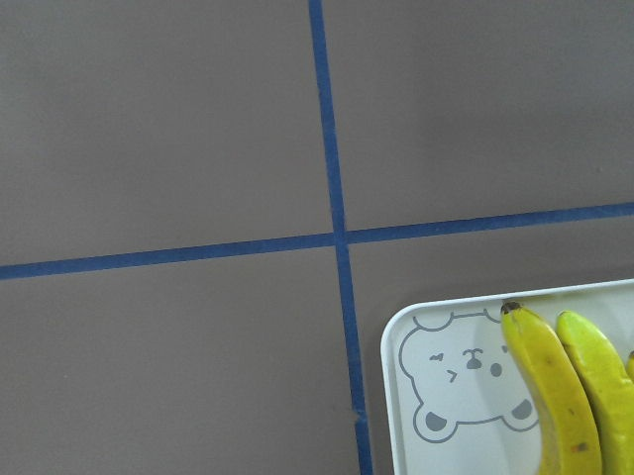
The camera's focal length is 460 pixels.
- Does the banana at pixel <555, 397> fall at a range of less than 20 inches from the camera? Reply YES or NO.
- YES
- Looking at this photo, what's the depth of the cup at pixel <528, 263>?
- not in frame
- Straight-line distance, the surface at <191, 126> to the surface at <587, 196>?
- approximately 12.1 inches
